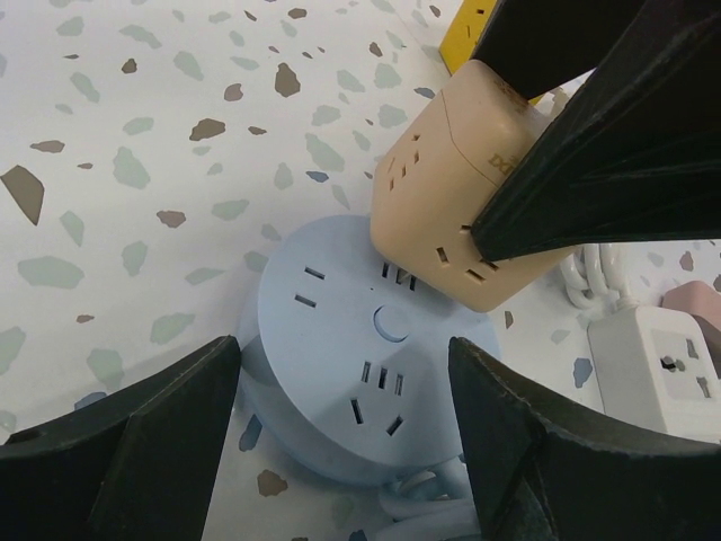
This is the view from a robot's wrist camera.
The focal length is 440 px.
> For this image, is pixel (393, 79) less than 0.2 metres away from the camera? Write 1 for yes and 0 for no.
0
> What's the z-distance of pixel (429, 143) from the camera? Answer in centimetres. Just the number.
13.4
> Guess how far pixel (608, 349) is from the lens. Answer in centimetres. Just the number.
23.0
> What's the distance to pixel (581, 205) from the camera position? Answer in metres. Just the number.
0.111
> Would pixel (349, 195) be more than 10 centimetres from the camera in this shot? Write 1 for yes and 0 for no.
1
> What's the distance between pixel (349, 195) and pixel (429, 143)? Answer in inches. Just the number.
3.7
